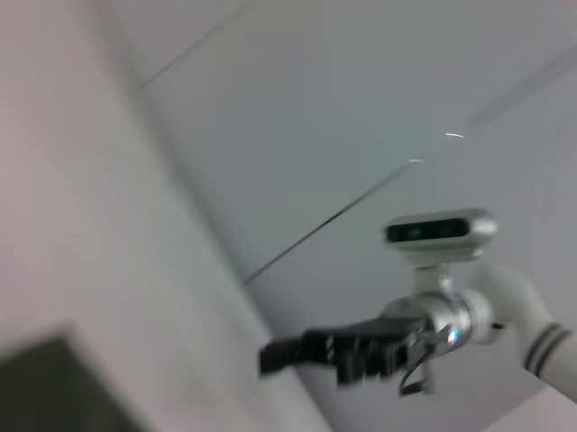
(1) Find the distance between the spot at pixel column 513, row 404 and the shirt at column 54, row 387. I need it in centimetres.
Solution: 66.3
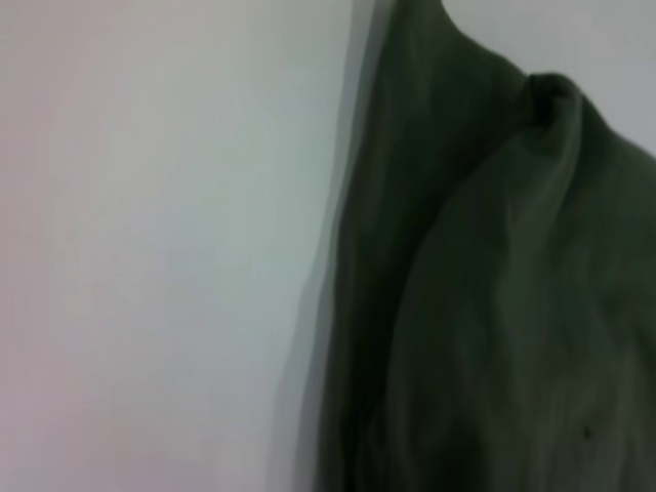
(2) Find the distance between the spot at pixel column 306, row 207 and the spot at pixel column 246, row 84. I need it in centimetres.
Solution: 4.3
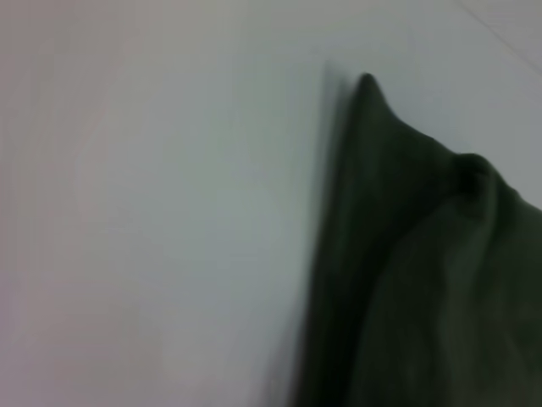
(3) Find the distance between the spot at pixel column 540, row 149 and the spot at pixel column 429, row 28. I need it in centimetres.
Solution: 12.3
